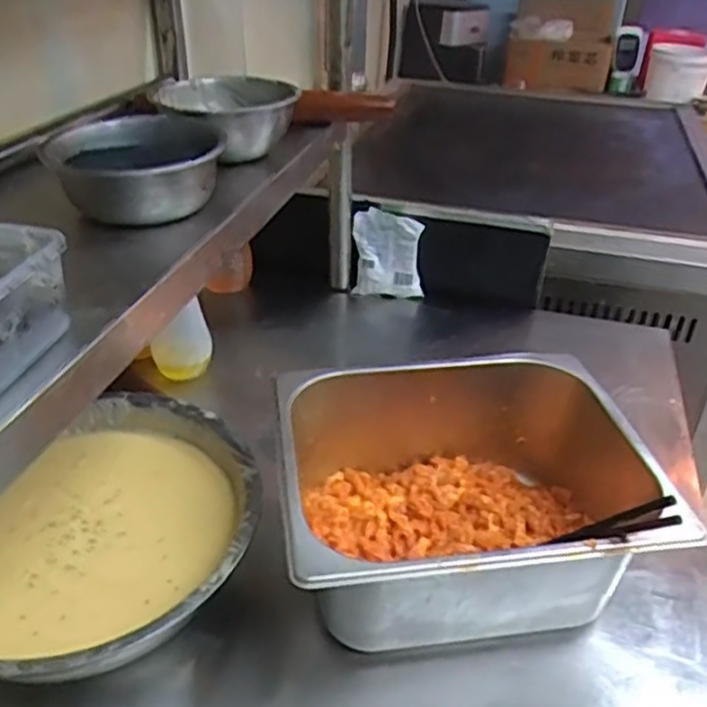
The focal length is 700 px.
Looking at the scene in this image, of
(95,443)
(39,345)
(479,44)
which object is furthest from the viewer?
(479,44)

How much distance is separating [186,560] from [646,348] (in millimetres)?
774

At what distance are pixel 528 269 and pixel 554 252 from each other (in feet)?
0.20

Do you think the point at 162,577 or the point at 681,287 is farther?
the point at 681,287

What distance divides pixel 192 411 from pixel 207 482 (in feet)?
0.28

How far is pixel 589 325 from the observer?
1063 millimetres

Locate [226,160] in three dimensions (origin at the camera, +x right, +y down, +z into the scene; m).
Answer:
(-0.144, -0.218, 0.788)

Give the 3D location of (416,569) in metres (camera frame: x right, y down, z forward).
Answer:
(0.046, 0.156, 0.504)

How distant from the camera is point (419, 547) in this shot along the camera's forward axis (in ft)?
2.23

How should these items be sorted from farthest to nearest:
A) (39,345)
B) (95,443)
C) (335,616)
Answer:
(95,443)
(335,616)
(39,345)

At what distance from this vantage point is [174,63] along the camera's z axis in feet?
3.46

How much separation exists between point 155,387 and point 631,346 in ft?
2.29

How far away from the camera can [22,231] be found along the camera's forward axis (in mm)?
469

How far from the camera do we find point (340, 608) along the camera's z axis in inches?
22.38

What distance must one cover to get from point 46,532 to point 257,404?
1.066ft

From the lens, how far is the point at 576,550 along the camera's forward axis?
0.52 m

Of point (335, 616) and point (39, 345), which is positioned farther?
point (335, 616)

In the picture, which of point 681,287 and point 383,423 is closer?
point 383,423

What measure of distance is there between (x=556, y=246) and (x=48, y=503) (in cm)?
83.9

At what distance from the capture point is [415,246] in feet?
3.53

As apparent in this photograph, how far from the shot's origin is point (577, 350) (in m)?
1.05

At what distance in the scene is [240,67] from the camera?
4.288ft

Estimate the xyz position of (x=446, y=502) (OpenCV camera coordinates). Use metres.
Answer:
(0.095, 0.152, 0.712)
